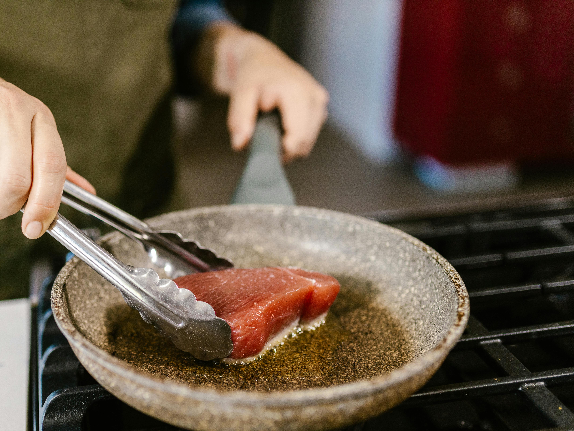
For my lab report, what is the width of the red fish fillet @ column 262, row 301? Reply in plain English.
About 2.3 in across.
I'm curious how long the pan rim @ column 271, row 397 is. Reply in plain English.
Looks like 8.6 in.
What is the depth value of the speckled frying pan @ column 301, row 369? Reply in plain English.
Roughly 19.5 in.
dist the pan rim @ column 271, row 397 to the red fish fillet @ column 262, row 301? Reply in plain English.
approx 5.2 in
